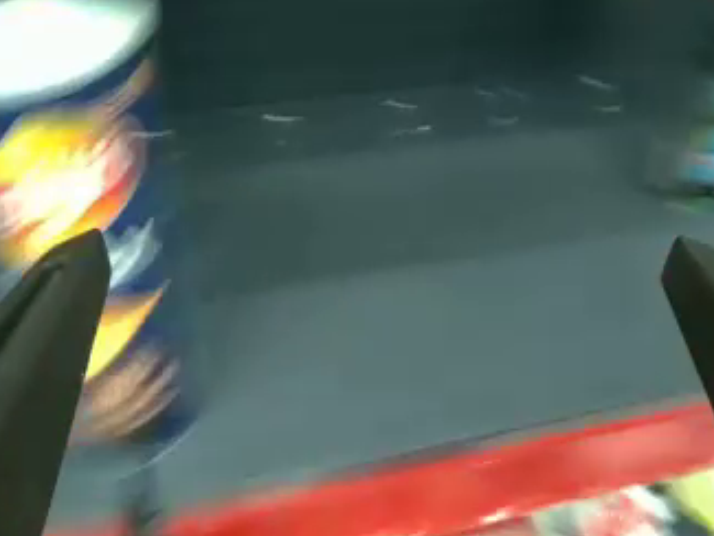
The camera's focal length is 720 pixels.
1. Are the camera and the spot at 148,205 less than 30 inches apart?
yes
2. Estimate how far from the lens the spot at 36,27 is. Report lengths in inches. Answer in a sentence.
From the viewpoint of this photo, the spot at 36,27 is 9.7 inches away.
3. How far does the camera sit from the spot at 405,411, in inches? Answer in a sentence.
The camera's distance to the spot at 405,411 comes out to 15.0 inches.
